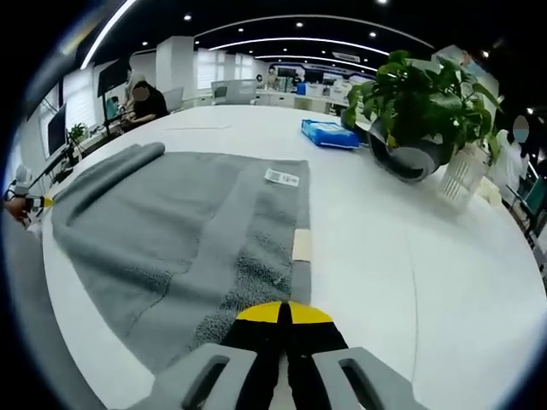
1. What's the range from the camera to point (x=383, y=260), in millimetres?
155 mm.
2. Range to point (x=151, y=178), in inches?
9.1 in.
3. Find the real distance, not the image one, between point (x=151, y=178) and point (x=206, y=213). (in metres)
0.155 m.
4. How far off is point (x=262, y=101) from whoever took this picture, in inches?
87.7 in.
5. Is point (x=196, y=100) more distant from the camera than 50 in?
Yes.
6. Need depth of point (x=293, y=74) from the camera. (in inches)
169.2 in.
